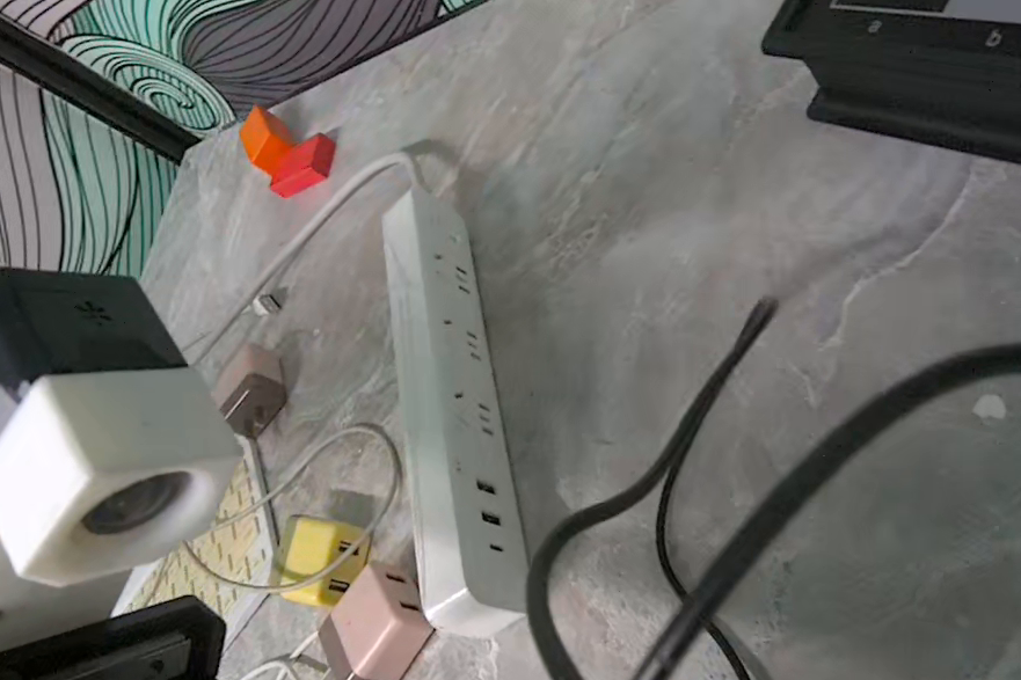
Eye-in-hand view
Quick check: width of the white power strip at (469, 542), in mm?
45 millimeters
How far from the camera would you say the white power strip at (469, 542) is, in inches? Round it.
12 inches
